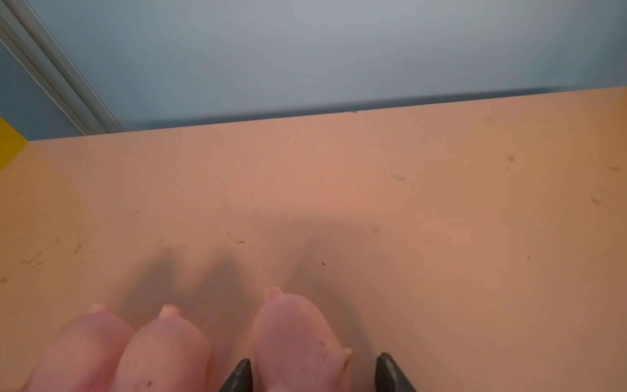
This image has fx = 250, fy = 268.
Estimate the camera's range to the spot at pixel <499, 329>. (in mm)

Depth: 99 mm.

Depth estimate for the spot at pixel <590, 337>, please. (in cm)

9.5 cm.

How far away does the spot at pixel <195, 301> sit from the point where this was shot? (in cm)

The depth is 11.7 cm.

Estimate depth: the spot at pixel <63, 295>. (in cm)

The depth is 12.6 cm.

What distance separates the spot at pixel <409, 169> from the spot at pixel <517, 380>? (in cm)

Estimated: 11.0 cm.

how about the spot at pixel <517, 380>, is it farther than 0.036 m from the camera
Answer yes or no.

Yes.

